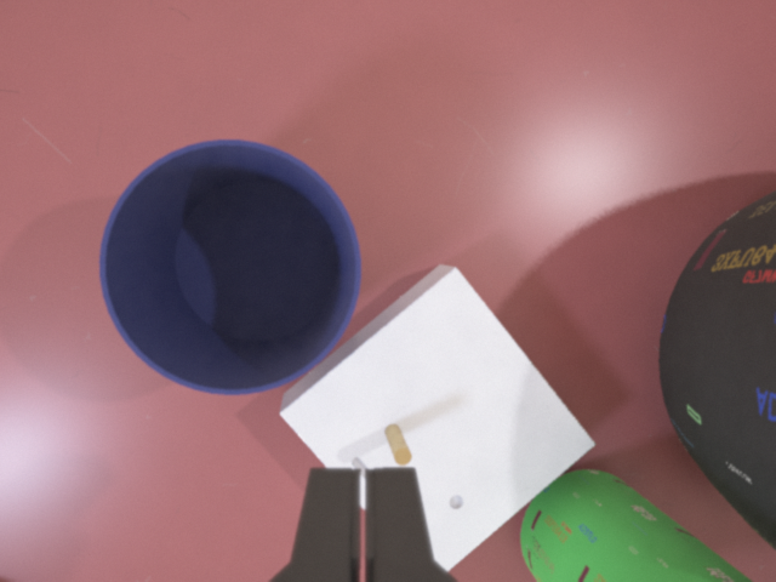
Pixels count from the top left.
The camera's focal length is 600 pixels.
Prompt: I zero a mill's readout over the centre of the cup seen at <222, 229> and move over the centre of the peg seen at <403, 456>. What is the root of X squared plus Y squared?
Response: 93 mm

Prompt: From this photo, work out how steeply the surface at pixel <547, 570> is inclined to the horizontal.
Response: 90 degrees

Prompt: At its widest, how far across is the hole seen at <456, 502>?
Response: 7 mm

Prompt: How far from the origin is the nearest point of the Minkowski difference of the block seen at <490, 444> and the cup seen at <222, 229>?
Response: 17 mm

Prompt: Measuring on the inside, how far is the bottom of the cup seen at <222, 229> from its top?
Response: 81 mm

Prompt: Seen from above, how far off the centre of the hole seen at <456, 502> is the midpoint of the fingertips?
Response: 77 mm

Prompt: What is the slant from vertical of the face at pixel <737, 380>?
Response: 6 degrees

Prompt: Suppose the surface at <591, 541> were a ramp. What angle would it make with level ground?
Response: 90 degrees

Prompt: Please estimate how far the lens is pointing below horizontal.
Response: 82 degrees

